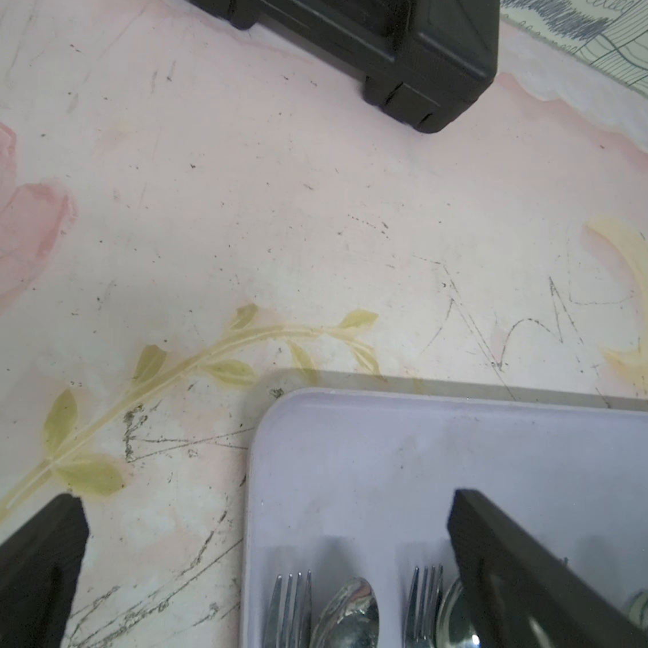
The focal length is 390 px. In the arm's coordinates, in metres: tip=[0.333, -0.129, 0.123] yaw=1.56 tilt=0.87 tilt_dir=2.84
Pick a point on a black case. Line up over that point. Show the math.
Black case: at (406, 20)
Going straight down, the gripper lands at: (198, 481)
Offset right in the picture ≈ 0.106 m
Offset up in the picture ≈ 0.259 m
Picture right, in the arm's axes = (cos(yaw), sin(yaw)) = (cos(1.56), sin(1.56)) = (0.011, 1.000)
Picture up, in the arm's axes = (-sin(yaw), cos(yaw)) = (-1.000, 0.011)
Move = offset right * picture right + offset up * picture up = 0.106 * (0.011, 1.000) + 0.259 * (-1.000, 0.011) = (-0.258, 0.109) m
Goal = tip + move = (0.333, -0.129) + (-0.258, 0.109) = (0.075, -0.020) m
Length of the move = sqrt((-0.258)^2 + 0.109^2) = 0.280 m
Lined up before the move (within 0.02 m)? 0.280 >= 0.02, so no
